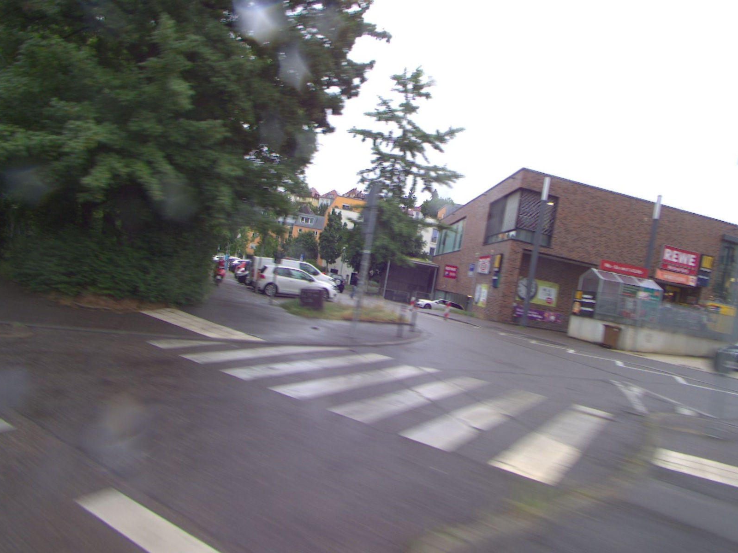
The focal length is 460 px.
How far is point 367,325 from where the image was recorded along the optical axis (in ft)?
48.3

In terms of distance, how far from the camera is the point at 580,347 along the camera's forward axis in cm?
1830

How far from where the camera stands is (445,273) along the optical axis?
39956mm

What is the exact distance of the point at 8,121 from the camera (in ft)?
28.5

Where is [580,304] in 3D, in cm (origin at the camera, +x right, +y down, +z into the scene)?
(1095, 140, 2299)

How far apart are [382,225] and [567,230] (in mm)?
15506

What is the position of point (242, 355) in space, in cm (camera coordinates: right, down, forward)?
(-212, 128, 778)

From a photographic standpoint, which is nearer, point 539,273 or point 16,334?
point 16,334

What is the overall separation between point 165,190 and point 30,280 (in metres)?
4.78

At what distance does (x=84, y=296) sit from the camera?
9645 mm

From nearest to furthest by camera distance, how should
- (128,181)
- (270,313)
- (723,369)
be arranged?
(723,369), (128,181), (270,313)

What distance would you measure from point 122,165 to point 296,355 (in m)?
4.55

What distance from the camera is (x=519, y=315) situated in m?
27.3

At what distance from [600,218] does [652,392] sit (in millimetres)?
21269

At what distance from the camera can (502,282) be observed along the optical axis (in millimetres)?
27187

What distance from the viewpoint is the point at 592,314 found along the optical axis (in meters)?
21.9

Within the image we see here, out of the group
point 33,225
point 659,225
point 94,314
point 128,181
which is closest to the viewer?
point 128,181

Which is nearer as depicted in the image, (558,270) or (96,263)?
(96,263)

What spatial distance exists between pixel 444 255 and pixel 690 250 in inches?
894

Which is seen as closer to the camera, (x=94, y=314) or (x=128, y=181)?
(x=128, y=181)

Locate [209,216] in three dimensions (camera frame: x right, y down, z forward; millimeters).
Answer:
(-3754, -1352, 11006)

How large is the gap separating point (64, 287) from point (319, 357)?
18.5 ft

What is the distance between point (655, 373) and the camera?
41.3 feet
